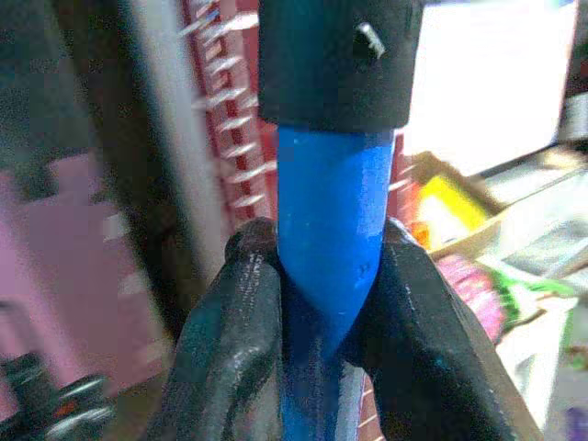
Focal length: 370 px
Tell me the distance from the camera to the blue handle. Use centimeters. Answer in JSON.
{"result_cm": 6.0}

